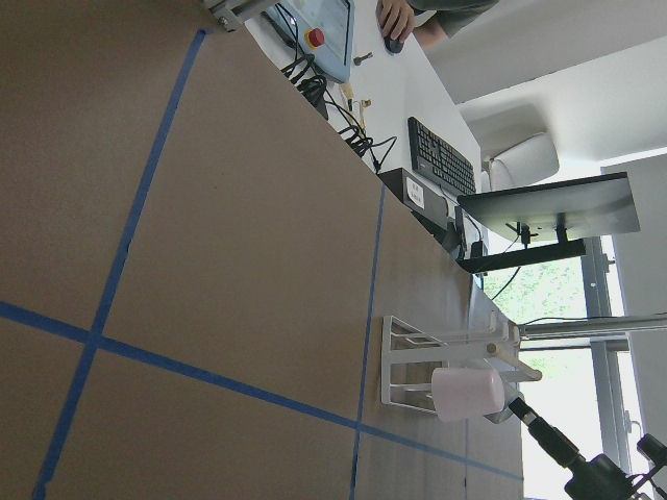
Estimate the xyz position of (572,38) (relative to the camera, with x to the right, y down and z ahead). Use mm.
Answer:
(1043, -940, 2112)

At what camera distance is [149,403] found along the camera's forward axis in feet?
1.326

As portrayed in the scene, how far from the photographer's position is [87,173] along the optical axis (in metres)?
0.391

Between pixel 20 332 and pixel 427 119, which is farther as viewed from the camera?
pixel 427 119

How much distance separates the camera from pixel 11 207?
0.340 meters

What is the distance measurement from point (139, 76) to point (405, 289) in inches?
21.53

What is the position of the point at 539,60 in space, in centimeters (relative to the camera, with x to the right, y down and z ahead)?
(92.1, -86.1, 217.0)

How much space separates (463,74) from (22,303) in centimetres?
240.1

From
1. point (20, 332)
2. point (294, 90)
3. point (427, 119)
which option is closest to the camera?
point (20, 332)

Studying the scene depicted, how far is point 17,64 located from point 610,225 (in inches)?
47.66

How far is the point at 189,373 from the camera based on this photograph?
0.441 metres

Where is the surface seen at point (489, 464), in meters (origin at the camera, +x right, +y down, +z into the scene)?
(0.332, 0.452, 1.035)

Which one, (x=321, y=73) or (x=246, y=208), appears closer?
(x=246, y=208)

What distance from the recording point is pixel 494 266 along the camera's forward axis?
123.4 cm

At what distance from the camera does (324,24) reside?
901mm

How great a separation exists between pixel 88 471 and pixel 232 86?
406 millimetres

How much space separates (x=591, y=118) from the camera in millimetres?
2337

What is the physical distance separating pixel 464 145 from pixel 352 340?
1.109 m

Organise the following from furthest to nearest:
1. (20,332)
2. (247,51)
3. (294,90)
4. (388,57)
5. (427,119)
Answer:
(427,119)
(388,57)
(294,90)
(247,51)
(20,332)

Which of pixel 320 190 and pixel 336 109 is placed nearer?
pixel 320 190

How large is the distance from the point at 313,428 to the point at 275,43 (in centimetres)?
60.6

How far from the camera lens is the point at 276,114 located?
61.2 centimetres

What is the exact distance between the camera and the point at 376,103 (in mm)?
1098
